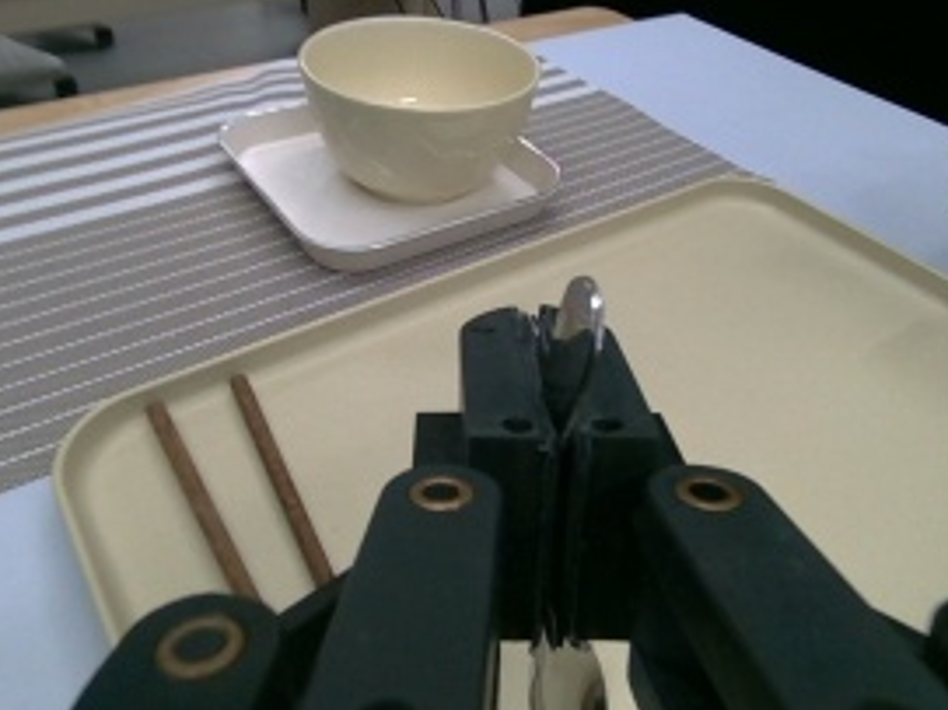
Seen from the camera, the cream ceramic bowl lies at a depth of 0.43 m.
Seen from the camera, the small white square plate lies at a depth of 0.38 m.
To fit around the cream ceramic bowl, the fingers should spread 0.10 m.
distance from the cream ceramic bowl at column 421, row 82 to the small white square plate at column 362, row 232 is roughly 0.11 m
